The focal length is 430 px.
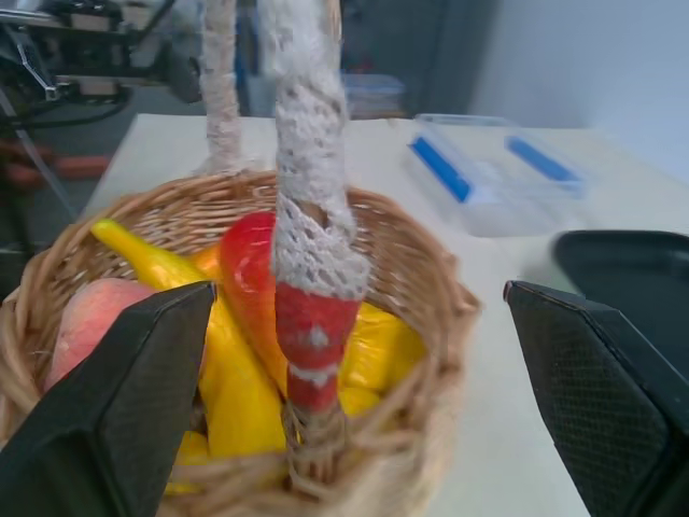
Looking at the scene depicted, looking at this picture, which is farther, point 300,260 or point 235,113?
point 235,113

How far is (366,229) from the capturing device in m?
0.252

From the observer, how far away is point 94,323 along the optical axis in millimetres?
162

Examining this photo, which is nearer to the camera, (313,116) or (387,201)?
(313,116)

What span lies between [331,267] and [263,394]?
0.118 meters

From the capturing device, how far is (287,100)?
0.078m

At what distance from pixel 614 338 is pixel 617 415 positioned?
0.012m

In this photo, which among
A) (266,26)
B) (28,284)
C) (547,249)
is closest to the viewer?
(266,26)

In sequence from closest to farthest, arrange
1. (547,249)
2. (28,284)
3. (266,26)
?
(266,26), (28,284), (547,249)

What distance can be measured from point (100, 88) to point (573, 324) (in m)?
0.266

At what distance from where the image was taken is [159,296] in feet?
0.279

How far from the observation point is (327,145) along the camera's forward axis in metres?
0.081

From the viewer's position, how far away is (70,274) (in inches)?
7.69

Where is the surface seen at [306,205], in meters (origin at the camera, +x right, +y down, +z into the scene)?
(-0.006, -0.010, 0.084)

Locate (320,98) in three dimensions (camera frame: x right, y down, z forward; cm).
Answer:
(-0.3, -2.9, 7.8)

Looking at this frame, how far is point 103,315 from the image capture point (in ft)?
0.545

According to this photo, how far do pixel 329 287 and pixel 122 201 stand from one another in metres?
0.174

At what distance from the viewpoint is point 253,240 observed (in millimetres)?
222

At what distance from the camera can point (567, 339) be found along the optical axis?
7.6 cm

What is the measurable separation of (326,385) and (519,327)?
0.046 m

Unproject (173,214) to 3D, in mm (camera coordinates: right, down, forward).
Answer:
(-94, -25, 241)

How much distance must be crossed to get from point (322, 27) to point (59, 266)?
17.3 cm

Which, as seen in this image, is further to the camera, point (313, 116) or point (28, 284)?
point (28, 284)
